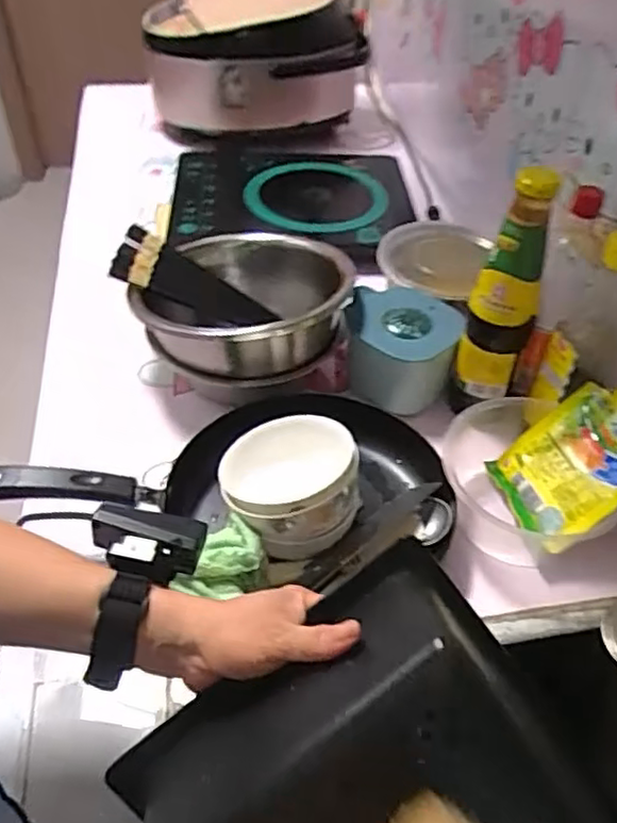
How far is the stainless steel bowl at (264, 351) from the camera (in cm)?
73.6
